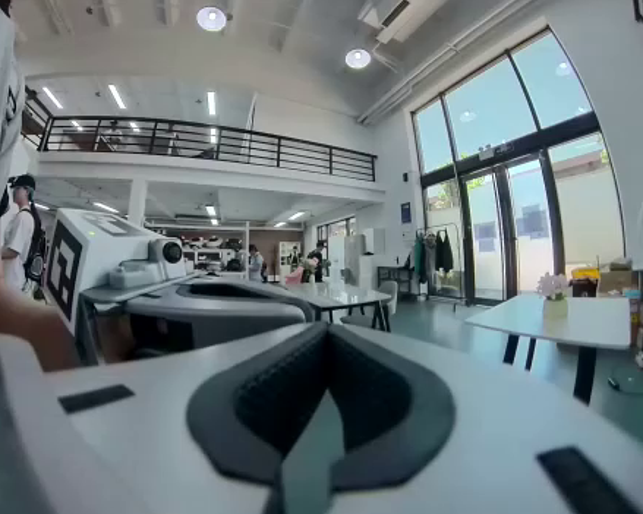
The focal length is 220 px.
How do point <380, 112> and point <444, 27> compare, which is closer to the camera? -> Point <444, 27>.
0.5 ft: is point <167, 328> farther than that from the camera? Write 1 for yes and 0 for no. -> 0
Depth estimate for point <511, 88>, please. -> 7.7 ft.
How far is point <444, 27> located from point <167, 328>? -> 17.7 ft.
